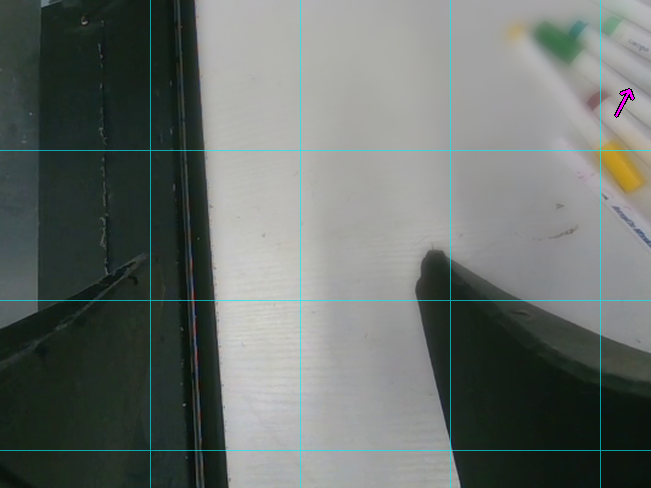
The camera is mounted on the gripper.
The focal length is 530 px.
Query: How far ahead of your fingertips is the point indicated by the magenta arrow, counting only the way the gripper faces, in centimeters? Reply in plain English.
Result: About 16.3 centimetres, forward only.
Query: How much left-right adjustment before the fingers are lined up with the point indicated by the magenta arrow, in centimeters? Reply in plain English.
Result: 19.7 centimetres right.
